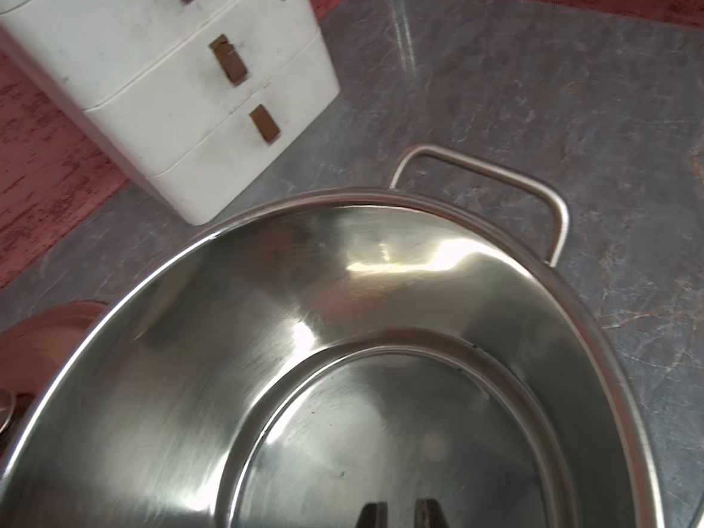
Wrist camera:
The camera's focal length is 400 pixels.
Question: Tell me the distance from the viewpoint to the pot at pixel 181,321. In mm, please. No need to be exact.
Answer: 246

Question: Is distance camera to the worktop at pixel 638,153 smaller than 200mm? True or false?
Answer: false

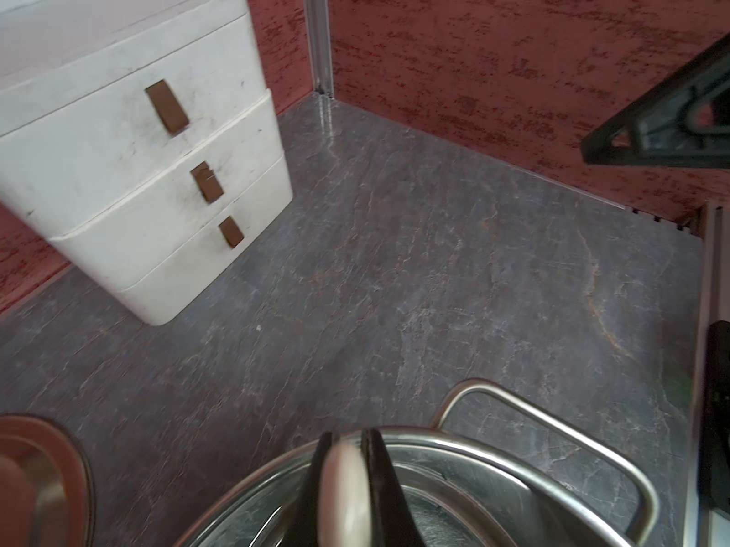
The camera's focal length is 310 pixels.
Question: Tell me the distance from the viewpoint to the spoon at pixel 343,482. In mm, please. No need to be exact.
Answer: 71

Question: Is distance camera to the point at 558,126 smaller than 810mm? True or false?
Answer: true

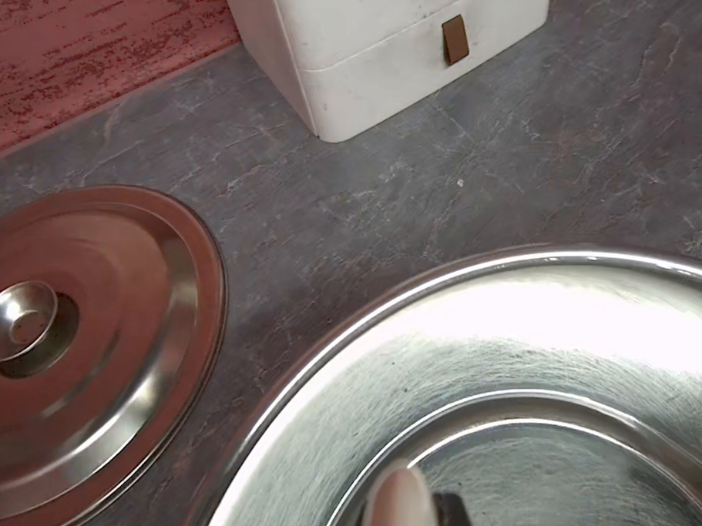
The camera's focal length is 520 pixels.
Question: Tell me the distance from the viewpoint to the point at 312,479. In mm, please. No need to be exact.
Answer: 195

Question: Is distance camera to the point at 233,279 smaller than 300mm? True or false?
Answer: false

